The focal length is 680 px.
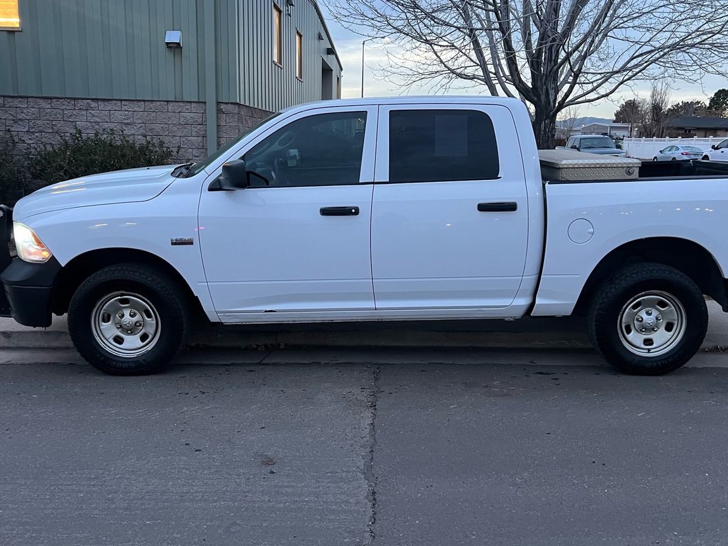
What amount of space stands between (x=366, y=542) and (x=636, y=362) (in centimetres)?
303

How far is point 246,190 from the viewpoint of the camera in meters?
4.95

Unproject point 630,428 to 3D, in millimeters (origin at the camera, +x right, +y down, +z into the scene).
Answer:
(1720, 1000, 4349)

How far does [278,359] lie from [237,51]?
750 cm

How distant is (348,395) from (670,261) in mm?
2826

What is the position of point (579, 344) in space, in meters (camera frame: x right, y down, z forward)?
(1.96, 0.65, 6.12)

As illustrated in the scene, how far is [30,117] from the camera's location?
1158 cm

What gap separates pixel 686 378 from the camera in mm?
5297

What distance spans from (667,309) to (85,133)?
9954 mm

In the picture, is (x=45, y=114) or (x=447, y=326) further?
(x=45, y=114)

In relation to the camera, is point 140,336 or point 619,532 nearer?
point 619,532

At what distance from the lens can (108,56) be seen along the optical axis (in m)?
11.5

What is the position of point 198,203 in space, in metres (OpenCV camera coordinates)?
(-1.20, -0.50, 4.96)

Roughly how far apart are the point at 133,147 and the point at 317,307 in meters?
7.21

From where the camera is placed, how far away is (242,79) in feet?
39.4

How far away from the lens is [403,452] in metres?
4.04

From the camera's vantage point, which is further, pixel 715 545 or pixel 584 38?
pixel 584 38

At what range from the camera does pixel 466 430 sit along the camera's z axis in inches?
170

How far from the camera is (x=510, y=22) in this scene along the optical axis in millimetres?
8529

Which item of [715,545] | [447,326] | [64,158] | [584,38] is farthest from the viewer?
[64,158]

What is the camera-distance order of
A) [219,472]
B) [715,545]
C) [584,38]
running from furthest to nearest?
[584,38]
[219,472]
[715,545]

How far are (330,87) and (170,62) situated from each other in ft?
64.0

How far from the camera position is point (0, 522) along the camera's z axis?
3.32 meters
